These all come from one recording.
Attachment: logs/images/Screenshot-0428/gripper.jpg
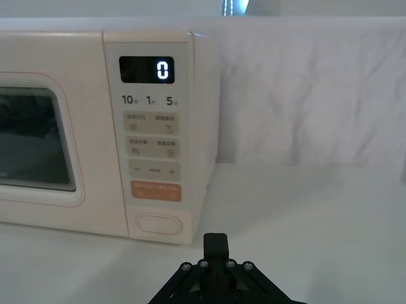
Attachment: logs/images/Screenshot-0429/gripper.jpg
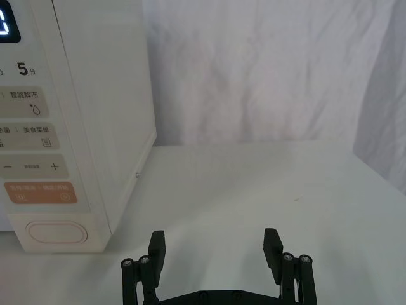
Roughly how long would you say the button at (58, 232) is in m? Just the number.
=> 0.056
